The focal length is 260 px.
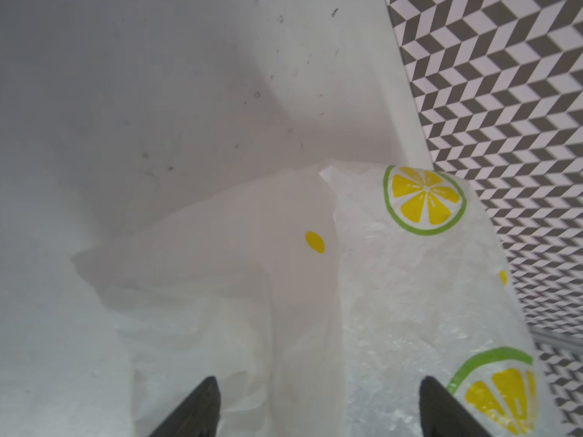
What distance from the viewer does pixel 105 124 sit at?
16.1cm

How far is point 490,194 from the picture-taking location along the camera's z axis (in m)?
0.457

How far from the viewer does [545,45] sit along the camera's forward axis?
29.1cm

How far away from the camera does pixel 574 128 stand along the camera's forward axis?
0.328 m

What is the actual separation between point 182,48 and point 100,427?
0.782ft

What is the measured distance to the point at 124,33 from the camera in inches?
6.53

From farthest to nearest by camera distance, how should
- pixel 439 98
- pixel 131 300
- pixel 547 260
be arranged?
pixel 547 260 > pixel 439 98 > pixel 131 300

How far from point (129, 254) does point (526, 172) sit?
1.774 ft

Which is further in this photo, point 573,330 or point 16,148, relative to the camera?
point 573,330

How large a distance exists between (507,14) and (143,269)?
43.4 centimetres

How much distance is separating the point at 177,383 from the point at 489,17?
46.7 cm

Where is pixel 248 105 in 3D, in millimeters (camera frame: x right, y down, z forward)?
(-34, -87, 223)

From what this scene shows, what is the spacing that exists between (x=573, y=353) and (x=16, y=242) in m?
1.054

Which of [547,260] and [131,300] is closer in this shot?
[131,300]

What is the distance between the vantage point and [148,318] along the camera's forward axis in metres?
0.177

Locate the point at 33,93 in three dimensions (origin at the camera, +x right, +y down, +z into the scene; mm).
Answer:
(-129, -58, 142)

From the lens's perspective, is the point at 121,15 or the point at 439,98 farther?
the point at 439,98

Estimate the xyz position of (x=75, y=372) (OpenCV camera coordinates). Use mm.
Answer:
(-128, 86, 155)

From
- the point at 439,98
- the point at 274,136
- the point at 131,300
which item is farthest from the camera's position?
the point at 439,98

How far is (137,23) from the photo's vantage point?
170 mm

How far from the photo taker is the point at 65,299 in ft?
0.497

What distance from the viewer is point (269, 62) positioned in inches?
9.22

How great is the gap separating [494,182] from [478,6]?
10.30 inches
